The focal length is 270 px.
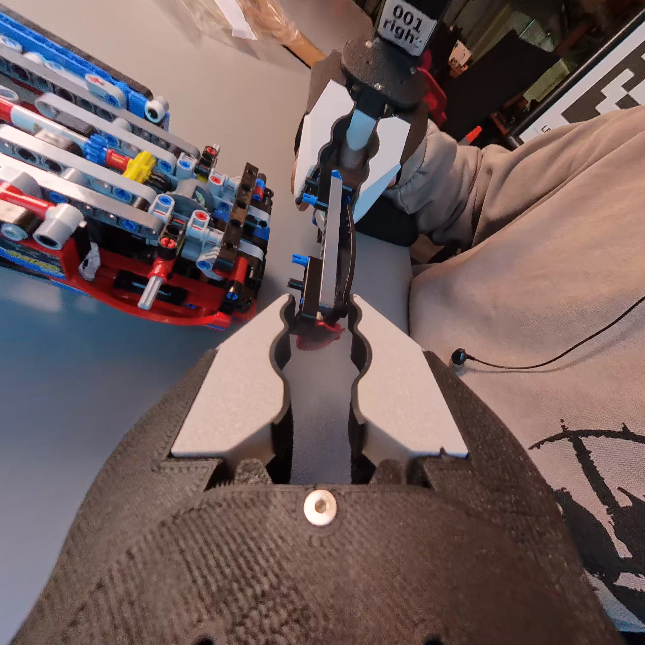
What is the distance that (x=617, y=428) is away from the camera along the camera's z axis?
16.6 cm

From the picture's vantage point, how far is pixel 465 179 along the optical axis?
1.218ft

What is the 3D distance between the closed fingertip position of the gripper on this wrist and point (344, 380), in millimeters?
95

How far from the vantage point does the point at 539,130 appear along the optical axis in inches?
23.31

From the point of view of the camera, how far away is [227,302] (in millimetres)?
135

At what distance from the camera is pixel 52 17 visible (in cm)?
23.5

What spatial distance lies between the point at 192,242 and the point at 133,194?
0.030m

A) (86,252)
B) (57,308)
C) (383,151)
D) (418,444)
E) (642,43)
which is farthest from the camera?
(642,43)

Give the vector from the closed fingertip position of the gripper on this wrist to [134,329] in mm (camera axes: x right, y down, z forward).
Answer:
(-109, 18, 5)

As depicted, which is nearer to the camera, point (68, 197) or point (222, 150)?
point (68, 197)

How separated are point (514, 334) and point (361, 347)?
7.64 inches

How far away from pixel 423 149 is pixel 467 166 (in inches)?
3.71

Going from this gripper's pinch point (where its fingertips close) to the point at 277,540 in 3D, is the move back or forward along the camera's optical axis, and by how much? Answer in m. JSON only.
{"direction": "back", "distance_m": 0.107}

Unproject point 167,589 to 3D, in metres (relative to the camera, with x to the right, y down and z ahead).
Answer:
(-0.023, 0.040, 0.041)

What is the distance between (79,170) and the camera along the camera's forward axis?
0.112m

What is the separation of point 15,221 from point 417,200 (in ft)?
1.267

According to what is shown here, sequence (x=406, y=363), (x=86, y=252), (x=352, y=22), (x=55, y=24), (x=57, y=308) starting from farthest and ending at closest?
(x=352, y=22) → (x=55, y=24) → (x=57, y=308) → (x=86, y=252) → (x=406, y=363)

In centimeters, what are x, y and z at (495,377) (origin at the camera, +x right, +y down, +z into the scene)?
(14.3, 4.6, 22.4)

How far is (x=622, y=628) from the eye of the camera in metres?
0.155

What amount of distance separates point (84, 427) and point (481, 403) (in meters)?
0.166

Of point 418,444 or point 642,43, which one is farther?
point 642,43

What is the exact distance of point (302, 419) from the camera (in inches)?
7.35

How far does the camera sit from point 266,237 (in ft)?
0.571

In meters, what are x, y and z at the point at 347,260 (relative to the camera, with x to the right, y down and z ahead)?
(0.015, -0.036, 0.156)

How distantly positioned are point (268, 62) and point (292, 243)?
1.304 ft

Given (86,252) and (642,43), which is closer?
(86,252)

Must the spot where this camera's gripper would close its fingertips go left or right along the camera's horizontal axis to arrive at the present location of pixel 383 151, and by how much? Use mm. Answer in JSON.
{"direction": "right", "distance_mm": 45}
